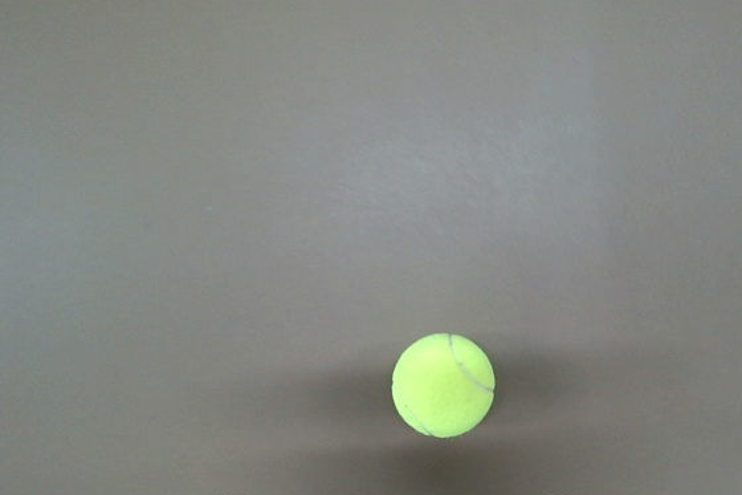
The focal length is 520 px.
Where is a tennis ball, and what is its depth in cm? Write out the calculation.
Location: (443, 378)
Edges: (443, 333), (443, 437)
Apparent size = 437 - 333 = 104 px
Real size ≈ 6.8 cm
Distance = focal length * real size / apparent size = 520 * 6.8 / 104 = 34.0 cm
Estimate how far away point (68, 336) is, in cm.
36.8
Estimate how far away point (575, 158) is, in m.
0.347
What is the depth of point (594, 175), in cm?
34.7
